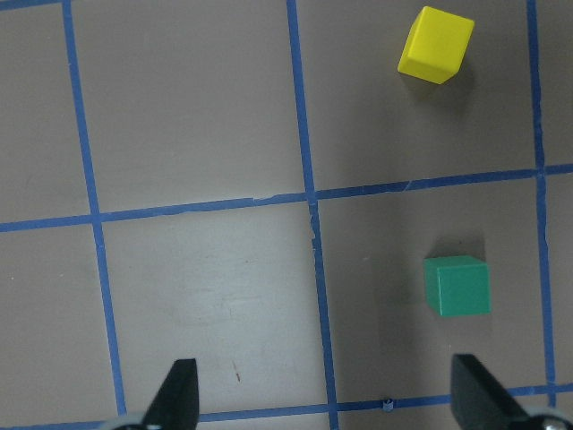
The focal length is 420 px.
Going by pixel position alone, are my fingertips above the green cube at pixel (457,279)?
No.
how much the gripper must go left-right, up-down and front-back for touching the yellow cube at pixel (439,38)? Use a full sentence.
It's 125 mm to the right, 196 mm up and 249 mm forward.
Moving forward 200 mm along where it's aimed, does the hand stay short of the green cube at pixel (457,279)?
yes
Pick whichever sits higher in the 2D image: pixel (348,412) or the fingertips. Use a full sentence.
In the 2D image, the fingertips appear higher than pixel (348,412).
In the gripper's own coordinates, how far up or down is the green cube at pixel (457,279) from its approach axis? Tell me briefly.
Shift 31 mm down.
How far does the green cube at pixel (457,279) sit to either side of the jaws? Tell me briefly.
Estimate: 148 mm to the right.
